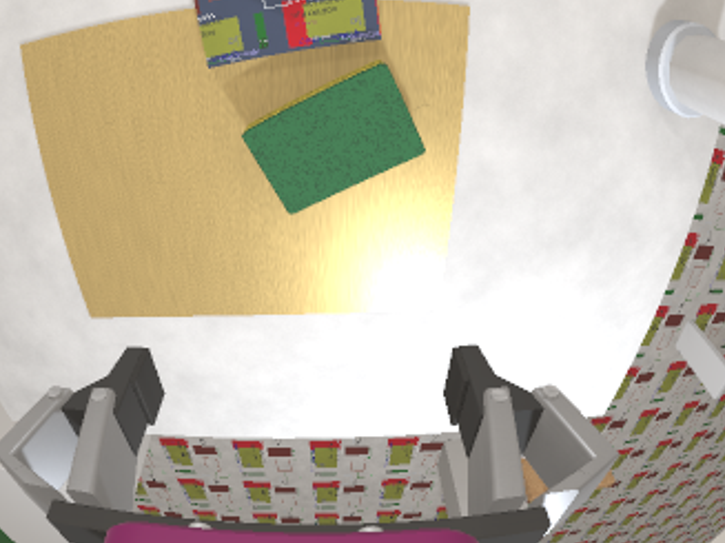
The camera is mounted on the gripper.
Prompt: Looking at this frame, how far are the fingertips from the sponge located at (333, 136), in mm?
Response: 222 millimetres

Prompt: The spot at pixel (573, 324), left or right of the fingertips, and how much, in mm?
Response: 280 millimetres to the right

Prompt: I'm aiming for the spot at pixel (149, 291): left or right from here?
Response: left

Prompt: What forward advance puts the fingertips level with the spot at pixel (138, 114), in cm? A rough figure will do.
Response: 25 centimetres

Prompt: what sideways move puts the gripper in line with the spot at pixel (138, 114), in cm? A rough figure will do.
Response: 14 centimetres to the left

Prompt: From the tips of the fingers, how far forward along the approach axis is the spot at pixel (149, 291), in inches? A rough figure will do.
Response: 10 inches

